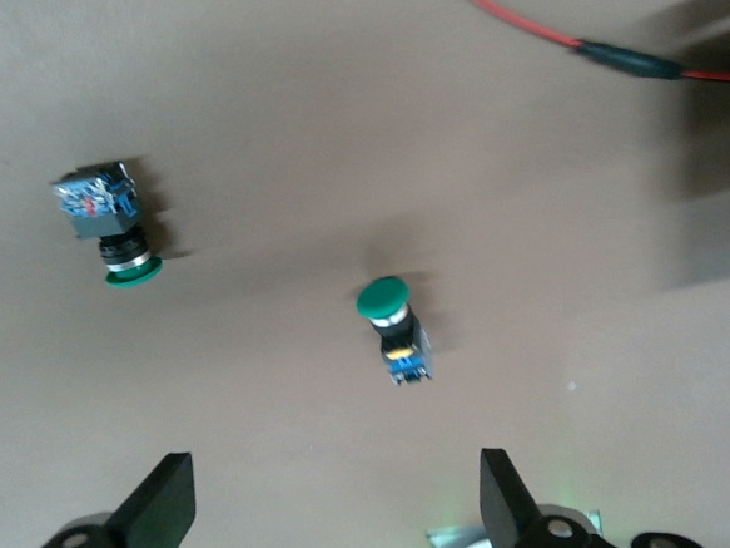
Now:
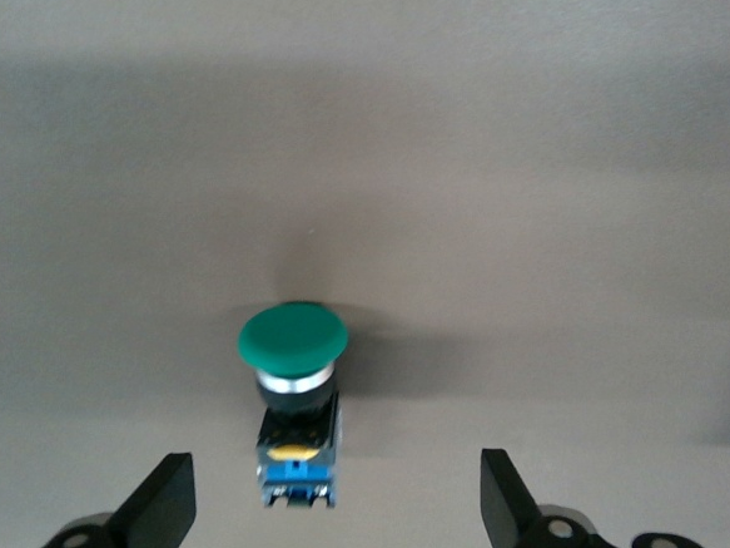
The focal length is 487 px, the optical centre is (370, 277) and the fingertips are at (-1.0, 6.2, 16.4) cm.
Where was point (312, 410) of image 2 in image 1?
[403, 331]
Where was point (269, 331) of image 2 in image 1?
[370, 298]
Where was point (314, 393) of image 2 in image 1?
[402, 322]
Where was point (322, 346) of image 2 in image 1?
[398, 299]
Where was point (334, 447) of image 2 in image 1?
[421, 347]
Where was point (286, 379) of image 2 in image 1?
[385, 319]
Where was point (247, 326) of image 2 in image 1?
[359, 298]
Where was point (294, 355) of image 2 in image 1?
[385, 306]
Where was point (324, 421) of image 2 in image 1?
[411, 335]
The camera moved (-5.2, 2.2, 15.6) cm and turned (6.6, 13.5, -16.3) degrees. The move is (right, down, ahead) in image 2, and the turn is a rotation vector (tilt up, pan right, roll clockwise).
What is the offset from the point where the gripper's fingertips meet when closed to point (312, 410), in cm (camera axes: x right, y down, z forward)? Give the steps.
Match in image 1: (403, 331)
Lens distortion: small
With the camera's turn undone = (403, 331) rotated by (-6.6, -13.5, 16.3) degrees = (263, 380)
Disparity in x = 263 - 312 = -49 px
Pixels from centre = 263 - 370 = -107 px
Depth = (focal length × move right - pixels from centre × move ahead) / disparity = (487 × (-5.2) - (-107) × 15.6) / (-49) = (-2532.4 - (-1669.2)) / (-49) = -863.2 / (-49) = 17.6 cm
Right of the camera = (x - centre x) × depth / focal length = (312 - 370) × 17.6 / 487 = -2.1 cm
Down from the camera = (y - centre y) × depth / focal length = (410 - 277) × 17.6 / 487 = 4.8 cm
From the fingertips = (right, down, depth) - fingertips = (-2.1, 4.8, 17.6) - (-1.0, 6.2, 16.4) = (-1.1, -1.4, 1.2) cm
Is that point where the fingertips would close? maybe
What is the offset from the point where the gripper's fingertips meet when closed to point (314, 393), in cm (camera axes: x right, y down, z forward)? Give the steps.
Match in image 1: (402, 322)
Lens distortion: small
With the camera's turn undone = (402, 322) rotated by (-6.6, -13.5, 16.3) degrees = (265, 371)
Disparity in x = 265 - 314 = -49 px
Pixels from centre = 265 - 370 = -105 px
Depth = (focal length × move right - pixels from centre × move ahead) / disparity = (487 × (-5.2) - (-105) × 15.6) / (-49) = (-2532.4 - (-1638)) / (-49) = -894.4 / (-49) = 18.3 cm
Right of the camera = (x - centre x) × depth / focal length = (314 - 370) × 18.3 / 487 = -2.1 cm
Down from the camera = (y - centre y) × depth / focal length = (393 - 277) × 18.3 / 487 = 4.4 cm
From the fingertips = (right, down, depth) - fingertips = (-2.1, 4.4, 18.3) - (-1.0, 6.2, 16.4) = (-1.1, -1.8, 1.9) cm
Is that point where the fingertips would close? no
